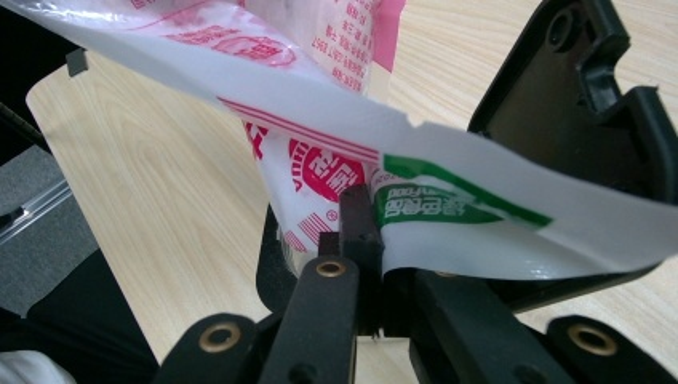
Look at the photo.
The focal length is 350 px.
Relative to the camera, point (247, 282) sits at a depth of 0.23 m.
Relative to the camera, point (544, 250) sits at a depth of 0.06 m.
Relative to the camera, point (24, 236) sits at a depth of 1.07 m.
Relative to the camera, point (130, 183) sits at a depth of 0.29 m.
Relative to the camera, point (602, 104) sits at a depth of 0.06 m.
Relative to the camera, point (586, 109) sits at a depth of 0.06 m.
